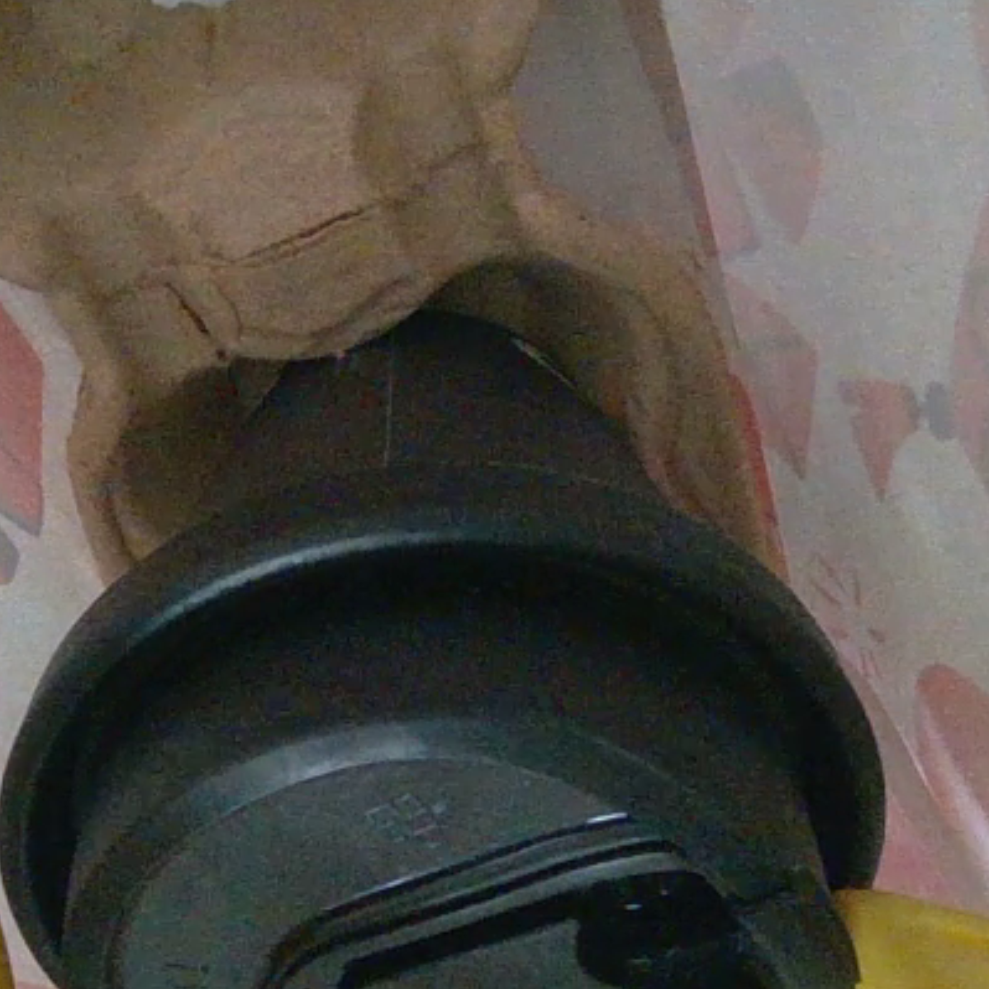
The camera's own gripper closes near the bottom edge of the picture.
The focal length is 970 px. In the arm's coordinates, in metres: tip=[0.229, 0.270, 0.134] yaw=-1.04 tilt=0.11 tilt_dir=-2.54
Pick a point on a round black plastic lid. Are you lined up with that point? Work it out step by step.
Round black plastic lid: at (425, 801)
Spot straight below the gripper: (413, 945)
Error right in the image ≈ 0.001 m
Error up in the image ≈ 0.029 m
Image right, in the arm's axes = (cos(yaw), sin(yaw)) = (cos(-1.04), sin(-1.04)) = (0.506, -0.862)
Image up, in the arm's axes = (-sin(yaw), cos(yaw)) = (0.862, 0.506)
Move = error right * image right + error up * image up = 0.001 * (0.506, -0.862) + 0.029 * (0.862, 0.506) = (0.026, 0.014) m
Goal = tip + move = (0.229, 0.270) + (0.026, 0.014) = (0.255, 0.284) m
Length of the move = sqrt(0.026^2 + 0.014^2) = 0.030 m
Lined up (within 0.02 m)? 0.030 >= 0.02, so no
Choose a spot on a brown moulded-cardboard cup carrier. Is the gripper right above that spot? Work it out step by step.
Brown moulded-cardboard cup carrier: at (251, 132)
Spot straight below the gripper: (413, 945)
Error right in the image ≈ -0.018 m
Error up in the image ≈ 0.064 m
Image right, in the arm's axes = (cos(yaw), sin(yaw)) = (cos(-1.04), sin(-1.04)) = (0.506, -0.862)
Image up, in the arm's axes = (-sin(yaw), cos(yaw)) = (0.862, 0.506)
Move = error right * image right + error up * image up = -0.018 * (0.506, -0.862) + 0.064 * (0.862, 0.506) = (0.046, 0.048) m
Goal = tip + move = (0.229, 0.270) + (0.046, 0.048) = (0.275, 0.318) m
Length of the move = sqrt(0.046^2 + 0.048^2) = 0.066 m
Lined up (within 0.02 m)? 0.066 >= 0.02, so no
